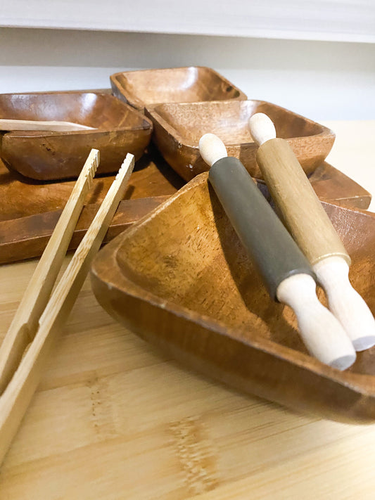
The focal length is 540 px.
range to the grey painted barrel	0.29 meters
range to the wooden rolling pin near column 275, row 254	0.27 meters
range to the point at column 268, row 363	0.23 meters
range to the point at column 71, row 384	0.28 meters
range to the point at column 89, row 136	0.38 meters
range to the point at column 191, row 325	0.23 meters
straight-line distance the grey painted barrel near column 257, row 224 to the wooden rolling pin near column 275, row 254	0.02 meters
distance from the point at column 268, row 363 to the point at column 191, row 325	0.04 meters
